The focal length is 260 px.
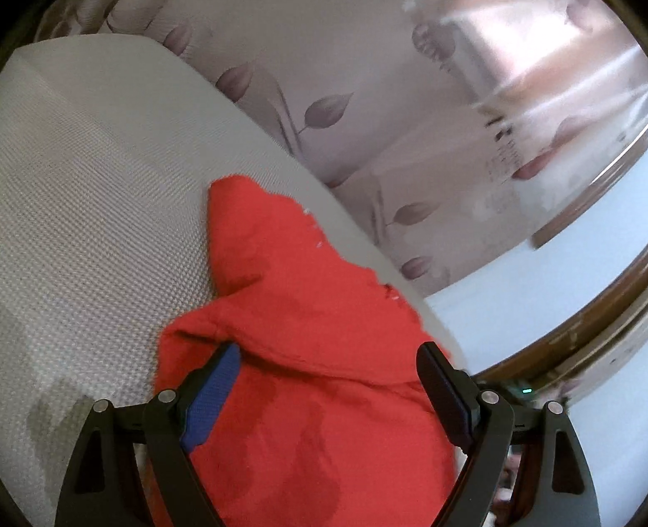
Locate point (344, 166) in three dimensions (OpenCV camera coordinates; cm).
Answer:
(3.6, -17.3, 43.8)

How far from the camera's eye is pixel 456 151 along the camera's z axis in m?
0.348

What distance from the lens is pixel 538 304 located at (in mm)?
589

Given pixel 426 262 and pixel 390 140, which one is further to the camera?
pixel 426 262

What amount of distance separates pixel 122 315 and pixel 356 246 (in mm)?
394

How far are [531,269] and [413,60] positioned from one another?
57.3cm

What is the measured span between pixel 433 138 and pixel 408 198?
0.395 feet

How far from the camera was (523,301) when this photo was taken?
588 mm

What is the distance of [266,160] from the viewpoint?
38.6 cm

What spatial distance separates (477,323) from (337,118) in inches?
25.92

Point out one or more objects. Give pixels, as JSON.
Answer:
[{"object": "small red knit garment", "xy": [301, 324]}, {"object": "grey textured mat", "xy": [84, 207]}]

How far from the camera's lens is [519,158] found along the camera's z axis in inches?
13.13

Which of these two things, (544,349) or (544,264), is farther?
(544,349)

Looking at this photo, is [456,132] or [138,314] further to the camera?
[456,132]

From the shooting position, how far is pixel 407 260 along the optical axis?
1.810 ft

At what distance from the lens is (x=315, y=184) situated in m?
0.474

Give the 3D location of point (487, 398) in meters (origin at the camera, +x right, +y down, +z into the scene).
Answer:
(0.056, 0.046, 0.066)

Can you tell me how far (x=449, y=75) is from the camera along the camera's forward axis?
1.013 feet
